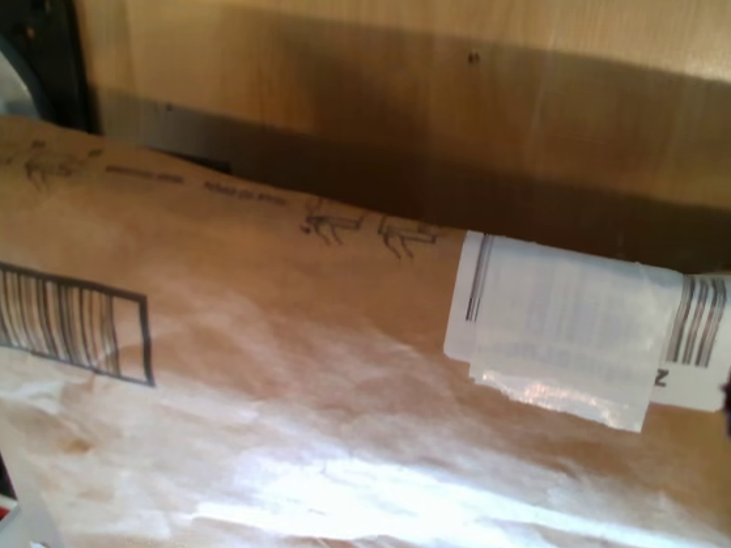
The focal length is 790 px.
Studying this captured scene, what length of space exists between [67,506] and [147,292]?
177 mm

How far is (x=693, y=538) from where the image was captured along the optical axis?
0.23m

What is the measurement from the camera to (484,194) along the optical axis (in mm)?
307

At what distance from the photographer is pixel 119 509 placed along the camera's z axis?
35.9 centimetres

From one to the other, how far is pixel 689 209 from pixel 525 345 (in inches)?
3.97

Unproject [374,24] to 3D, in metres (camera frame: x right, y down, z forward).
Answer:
(0.003, -0.090, 0.290)

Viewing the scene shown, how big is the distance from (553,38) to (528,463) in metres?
0.14

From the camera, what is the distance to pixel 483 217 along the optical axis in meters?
0.31

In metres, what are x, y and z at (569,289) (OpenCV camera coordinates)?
(0.056, 0.004, 0.218)

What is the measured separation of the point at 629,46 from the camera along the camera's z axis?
263 millimetres

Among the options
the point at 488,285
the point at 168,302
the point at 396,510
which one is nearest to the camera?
the point at 488,285

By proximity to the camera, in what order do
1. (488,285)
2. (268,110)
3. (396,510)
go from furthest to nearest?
(268,110) → (396,510) → (488,285)

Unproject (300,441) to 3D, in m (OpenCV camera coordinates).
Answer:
(-0.022, 0.056, 0.266)

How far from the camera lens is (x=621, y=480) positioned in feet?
0.75

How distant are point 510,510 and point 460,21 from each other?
0.542ft

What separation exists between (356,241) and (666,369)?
3.60 inches

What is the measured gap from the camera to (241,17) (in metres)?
0.31

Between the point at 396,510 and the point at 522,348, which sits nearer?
the point at 522,348

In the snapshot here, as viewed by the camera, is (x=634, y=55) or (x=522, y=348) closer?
(x=522, y=348)

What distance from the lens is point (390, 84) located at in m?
0.30

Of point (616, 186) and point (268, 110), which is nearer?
point (616, 186)

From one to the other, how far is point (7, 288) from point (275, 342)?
99 millimetres

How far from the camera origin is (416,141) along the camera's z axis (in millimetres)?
307
